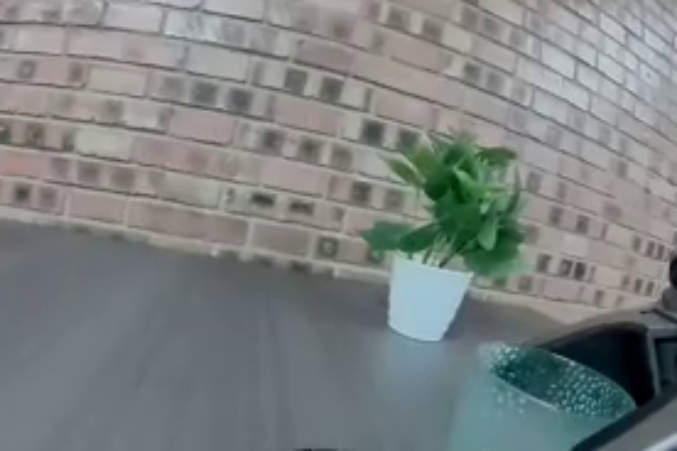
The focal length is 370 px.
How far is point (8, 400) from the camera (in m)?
0.176
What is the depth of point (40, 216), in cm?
61.0
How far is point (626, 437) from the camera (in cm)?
8.5
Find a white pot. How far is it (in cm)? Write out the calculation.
Position in the image: (428, 295)
Edges: (391, 293), (458, 310)
Apparent size = sqrt((458 - 391)^2 + (310 - 293)^2) = 69 px
True size: about 8.8 cm
Depth = focal length * true size / apparent size = 370 * 8.8 / 69 = 47.2 cm
